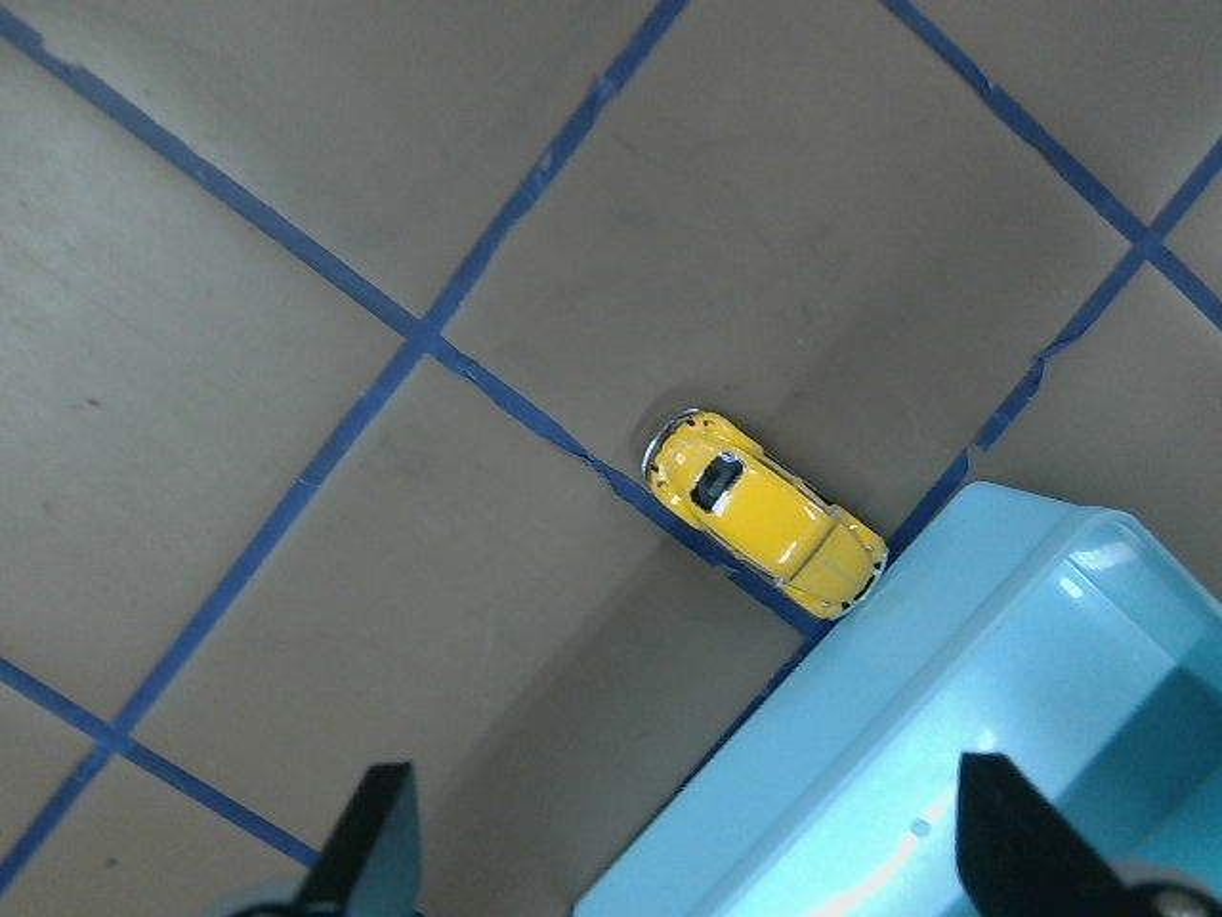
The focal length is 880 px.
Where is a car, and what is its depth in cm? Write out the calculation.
Pixel: (707, 469)
Edge pixels: (657, 433), (867, 593)
Size in the image = sqrt((867 - 657)^2 + (593 - 433)^2) = 264 px
Real size: about 12.2 cm
Distance from the camera = focal length * real size / size in the image = 880 * 12.2 / 264 = 40.7 cm
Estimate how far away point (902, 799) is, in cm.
45.6
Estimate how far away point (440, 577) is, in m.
0.414
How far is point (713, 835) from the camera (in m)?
0.390
